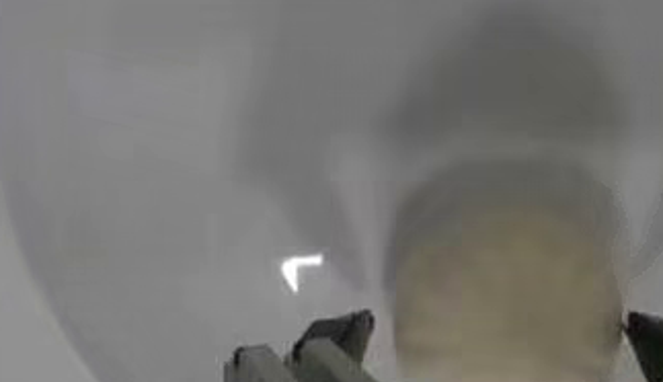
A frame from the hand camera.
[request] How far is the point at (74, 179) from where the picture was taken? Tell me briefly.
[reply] About 245 millimeters from the camera.
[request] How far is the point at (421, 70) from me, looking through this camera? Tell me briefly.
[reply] 237 millimeters.
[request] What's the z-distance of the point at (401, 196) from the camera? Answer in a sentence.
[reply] That's 243 millimeters.
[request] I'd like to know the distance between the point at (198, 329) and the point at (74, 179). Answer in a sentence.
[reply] They're about 66 millimeters apart.
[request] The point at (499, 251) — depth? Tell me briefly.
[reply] Looks like 252 millimeters.
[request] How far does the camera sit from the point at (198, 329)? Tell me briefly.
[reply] Roughly 256 millimeters.
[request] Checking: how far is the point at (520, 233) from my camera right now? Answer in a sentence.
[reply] The camera is 240 millimeters from the point at (520, 233).
